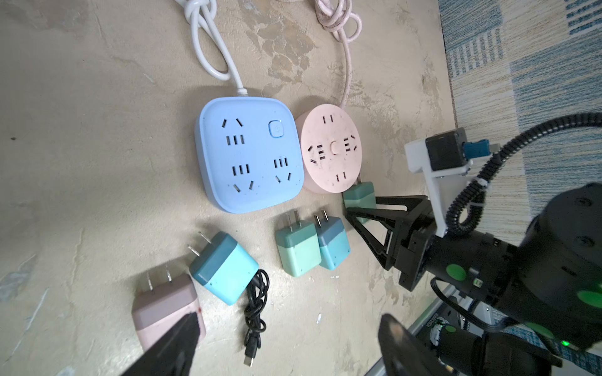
Are the gripper and the teal plug at 298,244 aligned to within 4 cm? Reply YES or NO. NO.
Question for the scene: gripper goes 5 cm ahead in its facing direction — is the teal plug at 298,244 still beyond it? Reply YES or NO. YES.
how far left right up down to get on the square blue socket at 245,128
Round it. 4 cm to the left, 4 cm up.
Would moving the gripper 30 cm in its pointing direction leave it still before the square blue socket at 245,128? Reply YES or NO. NO.
